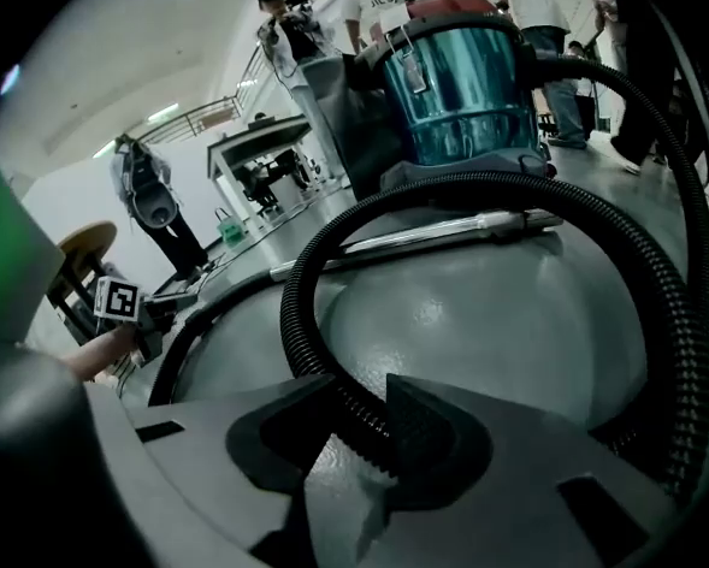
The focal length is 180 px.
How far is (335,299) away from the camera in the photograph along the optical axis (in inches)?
9.83

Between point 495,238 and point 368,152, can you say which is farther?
point 368,152

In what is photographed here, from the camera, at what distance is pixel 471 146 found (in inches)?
9.18

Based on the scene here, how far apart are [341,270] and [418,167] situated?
0.255 m

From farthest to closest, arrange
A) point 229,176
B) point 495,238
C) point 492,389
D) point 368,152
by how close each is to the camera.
1. point 229,176
2. point 368,152
3. point 495,238
4. point 492,389

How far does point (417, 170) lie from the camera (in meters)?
0.318

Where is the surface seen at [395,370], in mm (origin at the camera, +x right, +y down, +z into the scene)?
(35, 74, 144)

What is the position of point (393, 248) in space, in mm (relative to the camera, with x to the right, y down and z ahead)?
(57, -53, 263)

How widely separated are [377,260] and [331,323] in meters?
0.125

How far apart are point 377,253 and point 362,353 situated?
154 mm

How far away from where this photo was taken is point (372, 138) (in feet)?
1.289

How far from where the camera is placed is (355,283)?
10.20 inches

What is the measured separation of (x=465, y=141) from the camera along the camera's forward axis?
0.763 feet

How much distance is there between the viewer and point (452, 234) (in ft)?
0.761

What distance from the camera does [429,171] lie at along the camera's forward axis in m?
0.294

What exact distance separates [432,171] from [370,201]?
176 millimetres

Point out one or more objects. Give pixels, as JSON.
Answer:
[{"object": "vacuum cleaner", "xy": [471, 89]}, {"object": "hose", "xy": [294, 294]}]

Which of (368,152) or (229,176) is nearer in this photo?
(368,152)
